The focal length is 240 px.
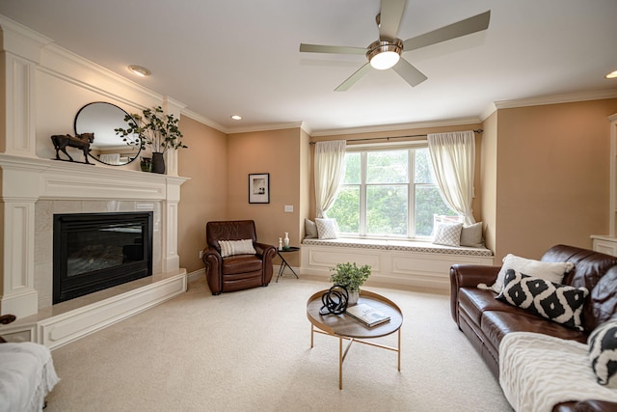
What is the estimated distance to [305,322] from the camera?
2564 mm

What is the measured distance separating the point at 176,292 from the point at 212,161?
2.24 meters

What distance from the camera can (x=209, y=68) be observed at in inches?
99.4

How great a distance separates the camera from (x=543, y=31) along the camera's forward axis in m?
1.92

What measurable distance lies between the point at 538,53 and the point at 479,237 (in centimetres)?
253

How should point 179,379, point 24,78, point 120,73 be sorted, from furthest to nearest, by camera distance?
point 120,73 > point 24,78 > point 179,379

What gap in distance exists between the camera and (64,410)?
1.46 meters

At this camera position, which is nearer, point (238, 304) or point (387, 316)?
point (387, 316)

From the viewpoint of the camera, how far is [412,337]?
2.31 m

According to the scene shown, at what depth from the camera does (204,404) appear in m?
1.52

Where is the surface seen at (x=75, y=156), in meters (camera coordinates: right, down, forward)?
(-2.38, -0.50, 2.43)

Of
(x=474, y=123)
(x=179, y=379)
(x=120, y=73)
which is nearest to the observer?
(x=179, y=379)

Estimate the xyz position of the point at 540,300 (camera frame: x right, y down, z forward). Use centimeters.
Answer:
(171, 70, 175)

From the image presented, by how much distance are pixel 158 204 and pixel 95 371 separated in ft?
6.74

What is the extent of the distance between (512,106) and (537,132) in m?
0.48

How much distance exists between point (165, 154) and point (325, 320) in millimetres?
3116

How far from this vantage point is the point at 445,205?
4.16m

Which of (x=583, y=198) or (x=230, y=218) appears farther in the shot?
(x=230, y=218)

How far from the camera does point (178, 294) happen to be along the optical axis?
3252mm

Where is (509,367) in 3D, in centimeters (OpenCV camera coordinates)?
(117, 94, 139)

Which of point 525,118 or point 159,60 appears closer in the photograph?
point 159,60

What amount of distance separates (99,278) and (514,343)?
3765mm

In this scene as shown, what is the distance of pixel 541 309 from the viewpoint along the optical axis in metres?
1.74
